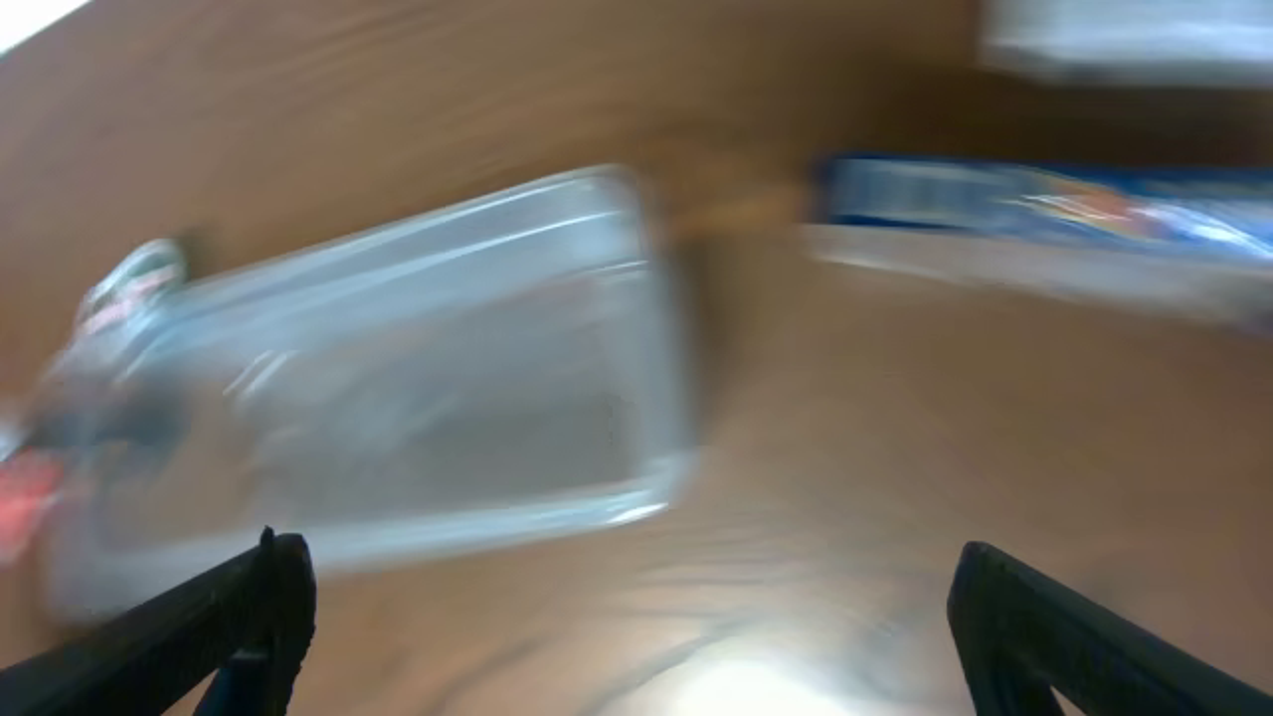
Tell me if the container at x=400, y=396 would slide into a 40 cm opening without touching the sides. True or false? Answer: true
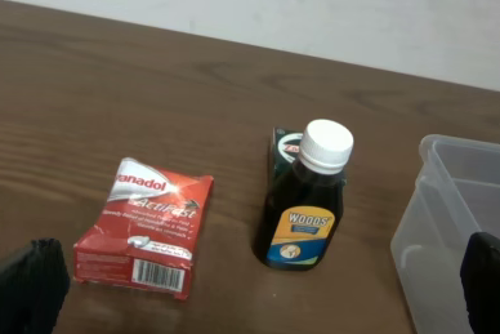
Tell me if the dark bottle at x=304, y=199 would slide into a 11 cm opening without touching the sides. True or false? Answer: true
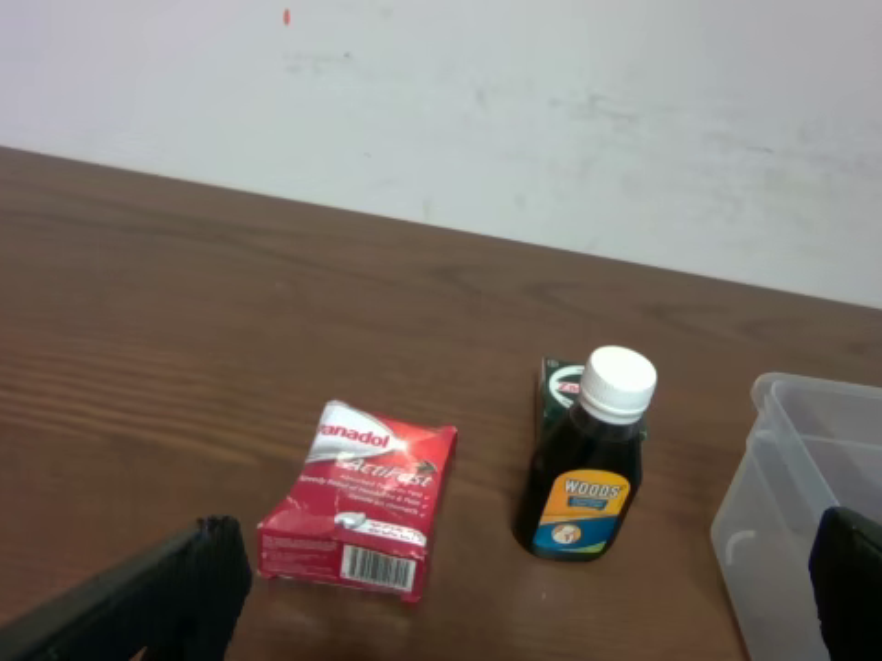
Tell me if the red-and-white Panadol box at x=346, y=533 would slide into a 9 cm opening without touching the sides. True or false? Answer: true
